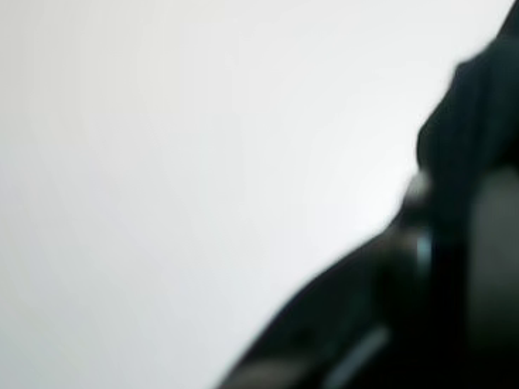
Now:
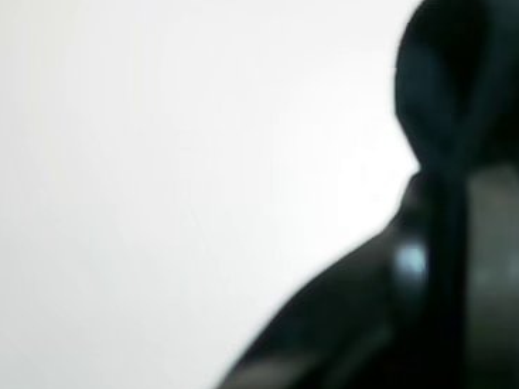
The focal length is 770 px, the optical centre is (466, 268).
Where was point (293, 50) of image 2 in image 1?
out of view
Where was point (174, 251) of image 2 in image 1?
[403, 48]
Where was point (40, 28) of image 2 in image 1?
out of view
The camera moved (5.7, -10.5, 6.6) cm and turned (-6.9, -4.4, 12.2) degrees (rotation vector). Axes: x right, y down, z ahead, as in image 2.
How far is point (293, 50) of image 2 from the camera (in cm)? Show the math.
Match in image 1: out of view, so can't triangulate
Estimated depth ≈ 23.1 cm
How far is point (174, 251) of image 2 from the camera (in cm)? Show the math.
Match in image 1: (403, 48)
Lens distortion: small
With the camera's turn undone = (403, 48) rotated by (6.9, 4.4, -12.2) degrees = (404, -41)
Shift in y = -41 - 251 = -292 px
Pixels from centre = -41 - 268 = -309 px
Depth = (focal length * move down - pixels from centre * move ahead) / shift = (770 * (-10.5) - (-309) * 6.6) / (-292) = (-8085 - (-2039.4)) / (-292) = -6045.6 / (-292) = 20.7 cm
